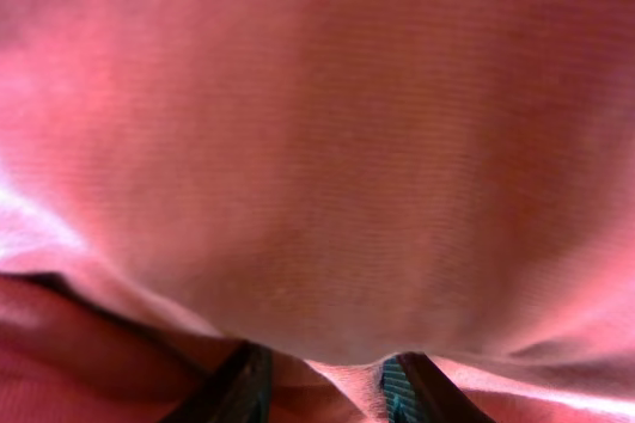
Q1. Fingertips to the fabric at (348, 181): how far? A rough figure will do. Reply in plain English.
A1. Approximately 0.05 m.

